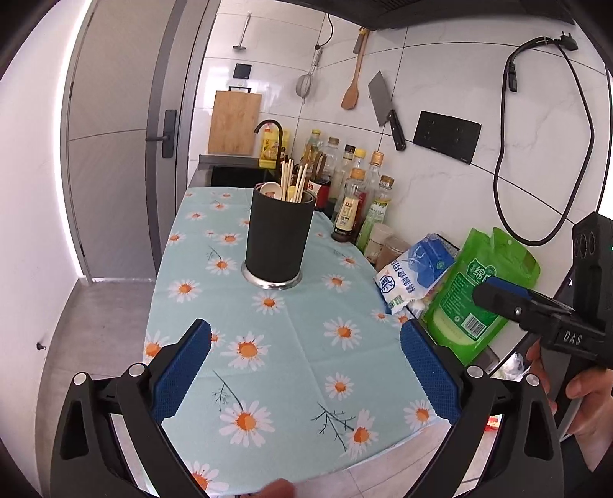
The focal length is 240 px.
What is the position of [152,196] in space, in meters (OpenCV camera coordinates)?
(-0.935, -0.358, 1.173)

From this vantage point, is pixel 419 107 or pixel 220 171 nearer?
pixel 419 107

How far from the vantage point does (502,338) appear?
30.3cm

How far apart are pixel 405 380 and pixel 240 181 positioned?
121.4cm

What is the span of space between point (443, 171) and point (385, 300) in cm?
30.3

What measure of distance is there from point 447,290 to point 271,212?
34.4 cm

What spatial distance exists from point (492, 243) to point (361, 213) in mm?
373

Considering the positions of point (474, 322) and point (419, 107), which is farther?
point (419, 107)

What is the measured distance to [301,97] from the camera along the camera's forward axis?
3.411ft

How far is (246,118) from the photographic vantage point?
1.099 meters

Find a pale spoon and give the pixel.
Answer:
[269,189]

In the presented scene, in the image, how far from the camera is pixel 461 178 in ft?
1.255

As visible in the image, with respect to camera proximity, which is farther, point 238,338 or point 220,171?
point 220,171

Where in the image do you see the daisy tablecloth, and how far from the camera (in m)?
[268,360], 0.294 m

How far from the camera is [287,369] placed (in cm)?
28.8

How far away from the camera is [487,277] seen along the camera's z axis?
0.312 m

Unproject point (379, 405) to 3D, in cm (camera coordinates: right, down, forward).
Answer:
(9.6, 19.8, 25.9)

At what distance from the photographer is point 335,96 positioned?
81.9 cm

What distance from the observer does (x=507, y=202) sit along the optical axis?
29.0cm
